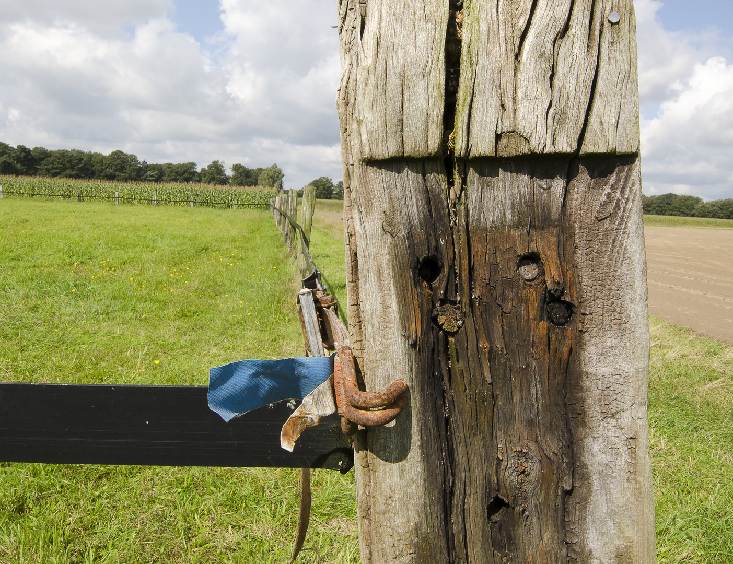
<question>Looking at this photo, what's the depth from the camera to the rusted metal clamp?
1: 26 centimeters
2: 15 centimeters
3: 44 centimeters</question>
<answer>1</answer>
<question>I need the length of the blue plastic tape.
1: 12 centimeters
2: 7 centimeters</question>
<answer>2</answer>
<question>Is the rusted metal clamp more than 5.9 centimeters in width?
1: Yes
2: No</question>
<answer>2</answer>
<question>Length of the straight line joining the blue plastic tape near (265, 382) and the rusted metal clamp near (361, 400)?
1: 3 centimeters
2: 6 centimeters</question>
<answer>2</answer>
